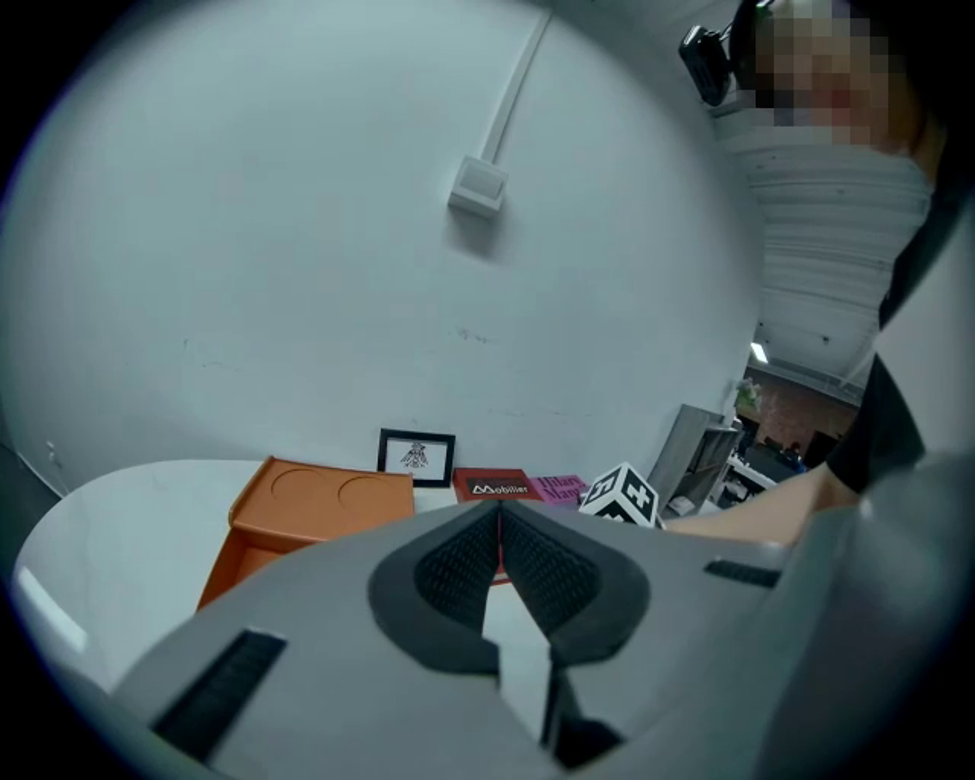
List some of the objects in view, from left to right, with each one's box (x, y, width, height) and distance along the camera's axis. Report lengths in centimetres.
1. black picture frame: [376, 428, 80, 60]; 42.8 cm
2. white wall switch box: [448, 155, 61, 63]; 31.1 cm
3. red box: [452, 468, 90, 35]; 44.8 cm
4. purple box: [530, 475, 57, 32]; 50.0 cm
5. black and white cube: [579, 463, 85, 66]; 21.1 cm

